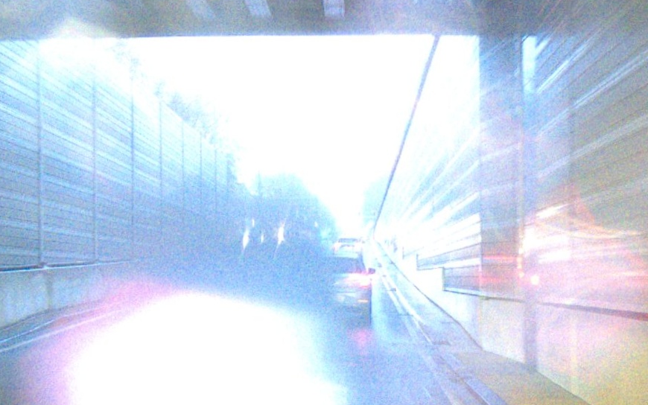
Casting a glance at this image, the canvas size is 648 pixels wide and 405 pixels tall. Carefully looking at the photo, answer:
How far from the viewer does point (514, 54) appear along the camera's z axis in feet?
57.2

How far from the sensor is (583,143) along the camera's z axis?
41.5 feet

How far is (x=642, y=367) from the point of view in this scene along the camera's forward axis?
33.6 ft

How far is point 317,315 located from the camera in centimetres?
2522

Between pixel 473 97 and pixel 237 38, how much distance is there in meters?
4.26

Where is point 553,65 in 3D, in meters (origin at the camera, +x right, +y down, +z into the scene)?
(2.76, -1.57, 14.48)

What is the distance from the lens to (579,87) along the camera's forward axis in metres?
12.9

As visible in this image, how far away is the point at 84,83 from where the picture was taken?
93.1 ft

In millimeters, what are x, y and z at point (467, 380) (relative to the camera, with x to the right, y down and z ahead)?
(1796, 2135, 15011)

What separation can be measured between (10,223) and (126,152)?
37.3 feet

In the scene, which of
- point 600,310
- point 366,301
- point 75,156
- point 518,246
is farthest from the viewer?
point 75,156

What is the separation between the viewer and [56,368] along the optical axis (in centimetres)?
1546

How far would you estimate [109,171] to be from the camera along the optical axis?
31.1m

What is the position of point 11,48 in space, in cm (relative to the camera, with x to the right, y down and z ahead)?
(-578, -272, 2244)

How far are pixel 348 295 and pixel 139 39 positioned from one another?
7936 millimetres

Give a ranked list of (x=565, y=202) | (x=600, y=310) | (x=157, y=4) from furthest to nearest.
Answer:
1. (x=157, y=4)
2. (x=565, y=202)
3. (x=600, y=310)

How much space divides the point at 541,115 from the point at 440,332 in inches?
291

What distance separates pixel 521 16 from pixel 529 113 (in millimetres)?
1355

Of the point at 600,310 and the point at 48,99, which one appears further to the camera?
the point at 48,99

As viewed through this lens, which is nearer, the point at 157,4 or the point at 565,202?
the point at 565,202

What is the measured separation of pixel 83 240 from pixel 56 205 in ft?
7.45

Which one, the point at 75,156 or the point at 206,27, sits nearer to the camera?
the point at 206,27

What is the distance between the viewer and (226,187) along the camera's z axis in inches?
2290
